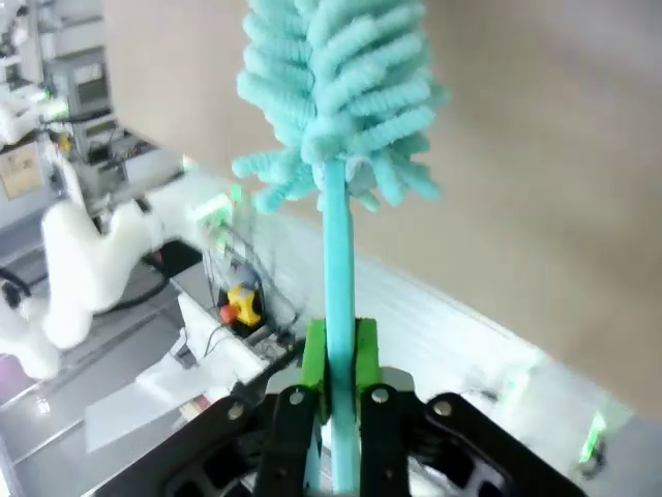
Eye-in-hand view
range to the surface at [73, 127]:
1591mm
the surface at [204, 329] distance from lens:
1005mm
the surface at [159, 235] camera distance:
717mm
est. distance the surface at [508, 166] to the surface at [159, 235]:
672mm
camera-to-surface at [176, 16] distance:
427mm
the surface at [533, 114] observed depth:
225mm
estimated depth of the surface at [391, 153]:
138mm
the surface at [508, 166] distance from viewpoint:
256mm
